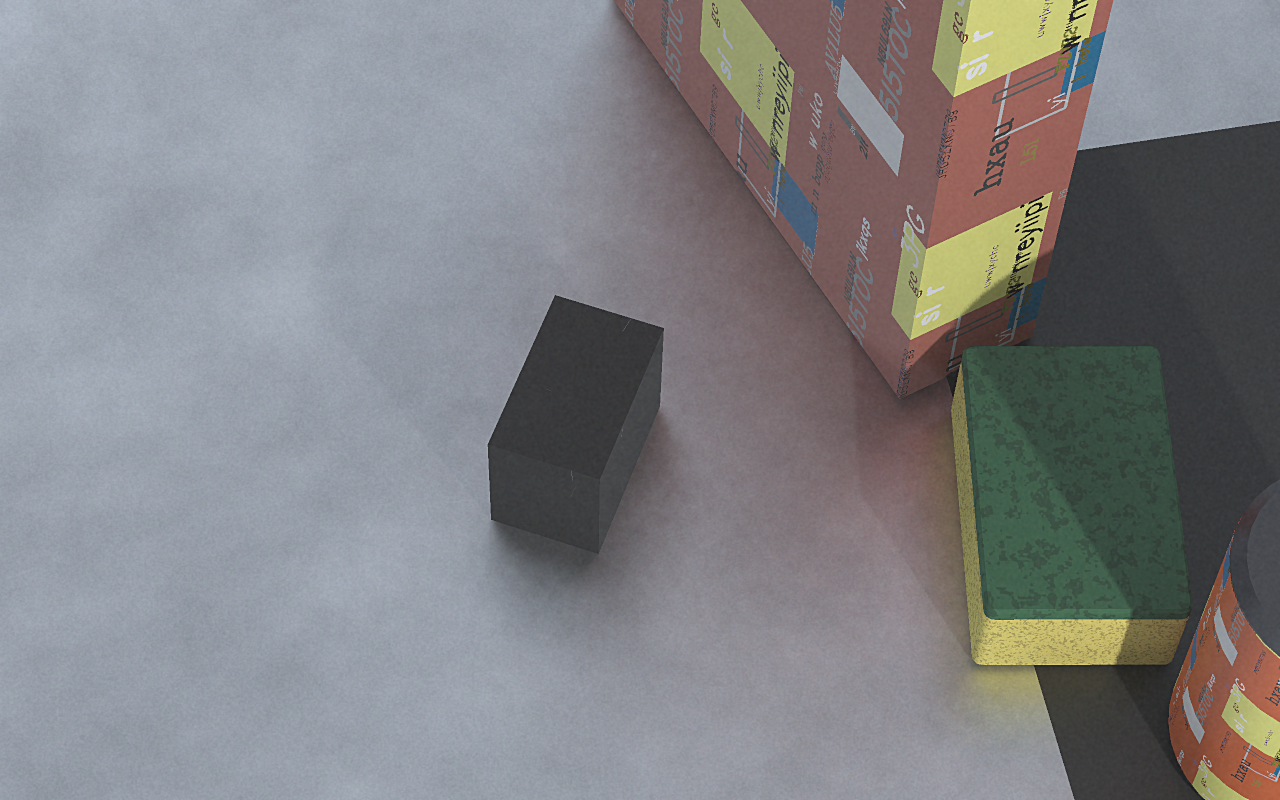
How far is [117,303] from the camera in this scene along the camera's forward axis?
998mm

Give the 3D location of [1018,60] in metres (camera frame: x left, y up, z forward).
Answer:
(-0.111, 0.100, 0.847)

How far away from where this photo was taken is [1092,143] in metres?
1.045

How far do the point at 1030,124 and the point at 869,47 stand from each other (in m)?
0.054

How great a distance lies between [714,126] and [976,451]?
176 millimetres

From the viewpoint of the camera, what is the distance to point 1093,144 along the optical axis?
3.426 ft

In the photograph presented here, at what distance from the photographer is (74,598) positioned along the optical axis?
935mm

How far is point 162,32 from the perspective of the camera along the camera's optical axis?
3.489 feet

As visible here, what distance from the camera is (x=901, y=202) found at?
2.989ft

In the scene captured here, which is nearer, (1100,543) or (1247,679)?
(1247,679)

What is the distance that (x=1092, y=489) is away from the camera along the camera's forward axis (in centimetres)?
92.1

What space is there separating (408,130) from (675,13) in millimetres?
106

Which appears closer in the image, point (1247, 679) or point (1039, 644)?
point (1247, 679)

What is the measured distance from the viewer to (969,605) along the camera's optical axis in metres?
0.934

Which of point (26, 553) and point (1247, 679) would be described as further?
point (26, 553)

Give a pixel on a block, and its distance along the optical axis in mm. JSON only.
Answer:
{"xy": [575, 424], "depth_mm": 919}

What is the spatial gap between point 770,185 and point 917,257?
10.4cm

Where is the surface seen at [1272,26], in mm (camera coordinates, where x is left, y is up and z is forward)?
(-236, 139, 1076)
